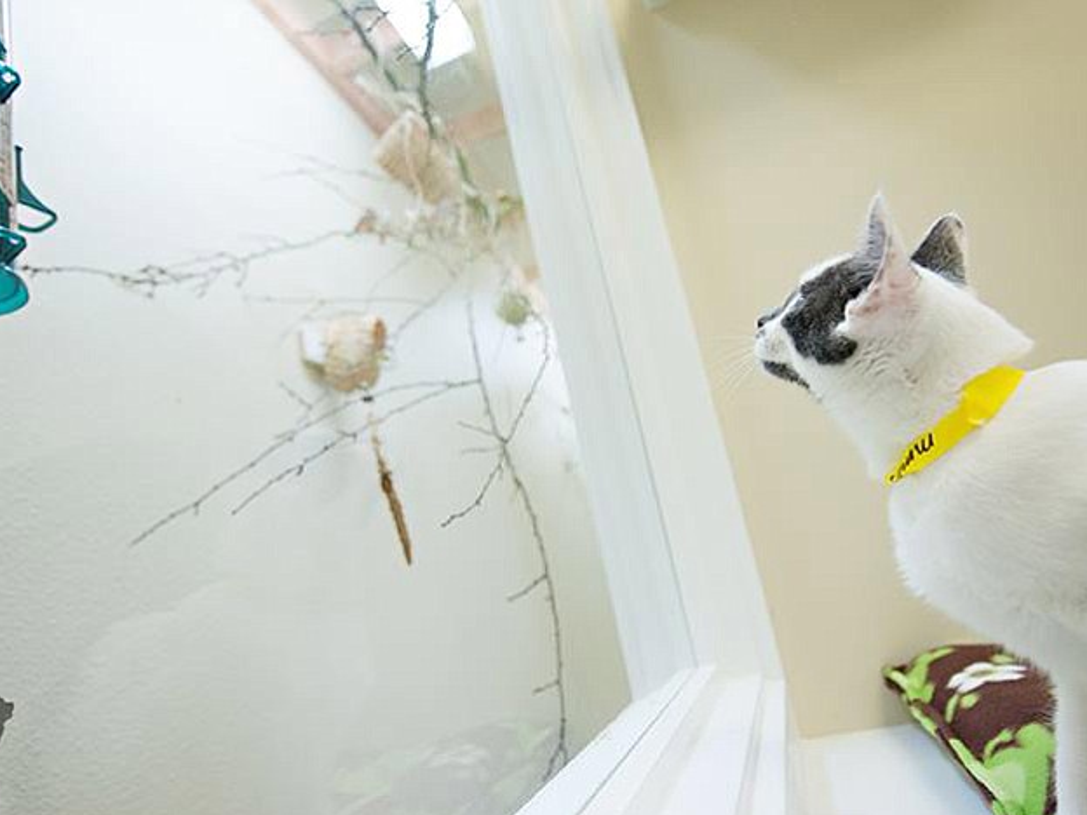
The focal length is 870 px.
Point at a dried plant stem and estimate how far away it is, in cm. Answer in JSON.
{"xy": [532, 518], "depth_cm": 89.1}
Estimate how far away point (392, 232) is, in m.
0.893
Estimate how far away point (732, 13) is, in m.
1.086
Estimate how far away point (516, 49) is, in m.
0.887
